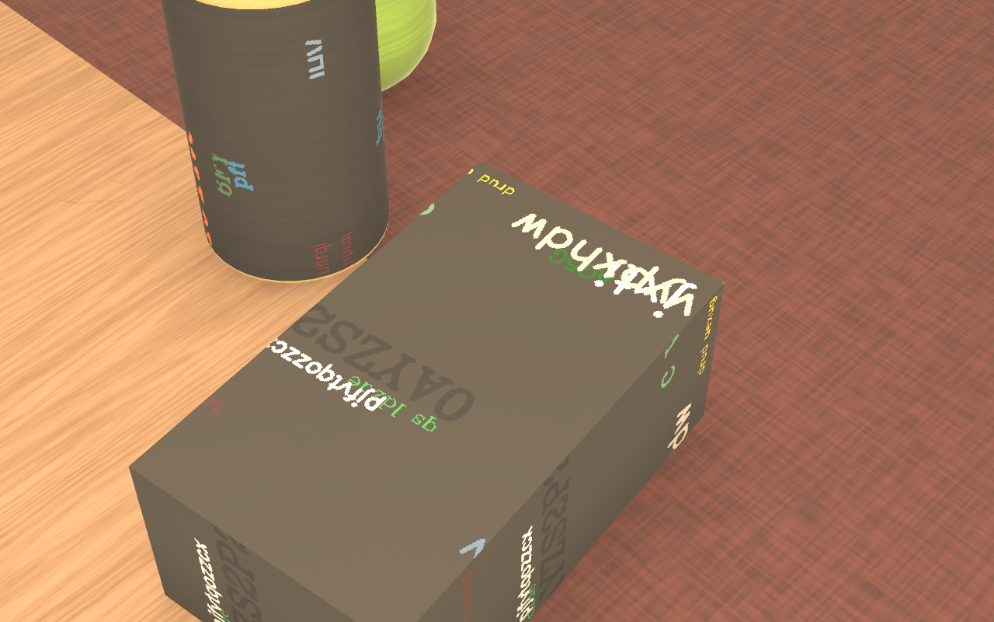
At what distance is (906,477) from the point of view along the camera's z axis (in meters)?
0.473

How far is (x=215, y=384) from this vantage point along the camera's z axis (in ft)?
1.626

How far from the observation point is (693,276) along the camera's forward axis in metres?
0.443

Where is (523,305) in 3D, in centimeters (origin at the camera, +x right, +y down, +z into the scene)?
(0.8, -0.2, 43.5)

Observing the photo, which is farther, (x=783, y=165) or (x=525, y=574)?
(x=783, y=165)

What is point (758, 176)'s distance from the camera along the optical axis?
1.870ft

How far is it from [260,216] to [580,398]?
5.73 inches

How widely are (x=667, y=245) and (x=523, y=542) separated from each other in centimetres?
17.6

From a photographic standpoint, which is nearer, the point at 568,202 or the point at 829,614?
the point at 829,614

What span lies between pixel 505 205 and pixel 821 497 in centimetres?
13.3

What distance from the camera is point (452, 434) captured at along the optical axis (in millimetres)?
402

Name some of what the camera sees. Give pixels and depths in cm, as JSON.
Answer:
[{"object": "box", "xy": [437, 423], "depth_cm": 40.4}]

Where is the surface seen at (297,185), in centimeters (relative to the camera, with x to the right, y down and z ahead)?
(-6.5, -4.1, 49.1)

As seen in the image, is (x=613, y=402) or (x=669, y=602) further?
(x=669, y=602)

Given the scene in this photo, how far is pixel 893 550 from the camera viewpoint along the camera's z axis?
454mm

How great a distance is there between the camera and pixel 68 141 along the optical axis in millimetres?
580

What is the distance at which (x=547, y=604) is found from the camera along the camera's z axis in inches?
17.35
